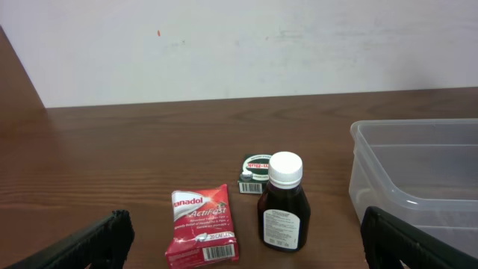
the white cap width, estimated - 29 millimeters.
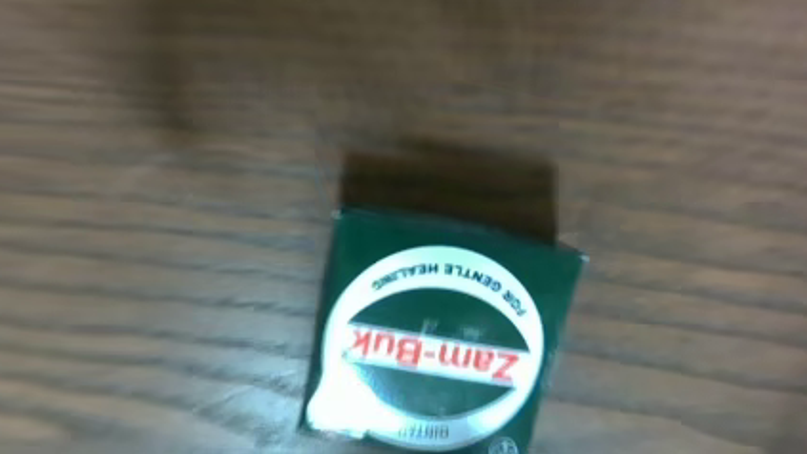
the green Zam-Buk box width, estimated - 60 millimeters.
